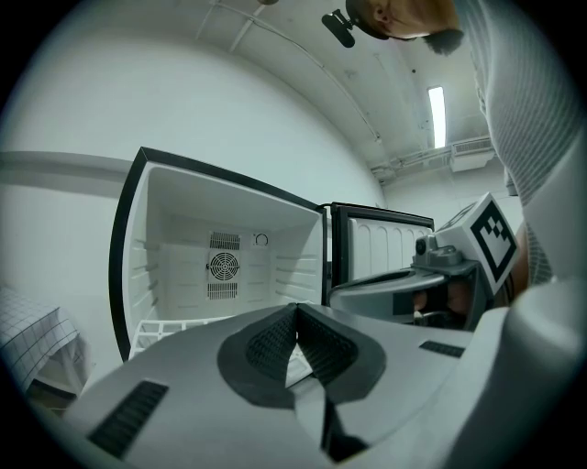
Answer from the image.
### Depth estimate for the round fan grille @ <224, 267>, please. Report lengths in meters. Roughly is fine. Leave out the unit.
0.4

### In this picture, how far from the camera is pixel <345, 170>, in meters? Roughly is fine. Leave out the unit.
1.7

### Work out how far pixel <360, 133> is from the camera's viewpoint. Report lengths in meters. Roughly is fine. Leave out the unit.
1.9

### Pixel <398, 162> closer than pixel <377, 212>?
nope

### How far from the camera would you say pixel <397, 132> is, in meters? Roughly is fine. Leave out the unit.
1.7

